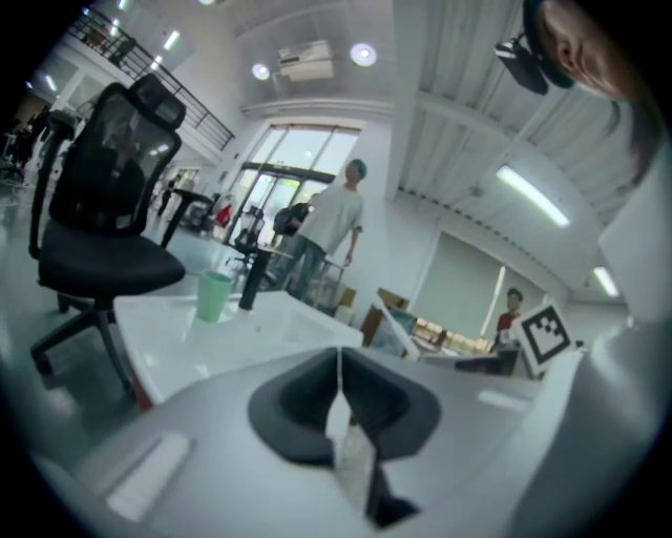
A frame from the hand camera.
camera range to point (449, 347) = 257.0 centimetres
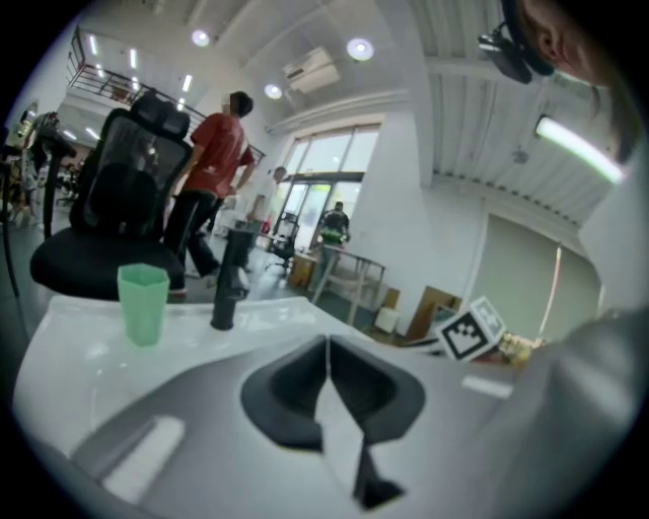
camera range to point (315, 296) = 166.9 centimetres
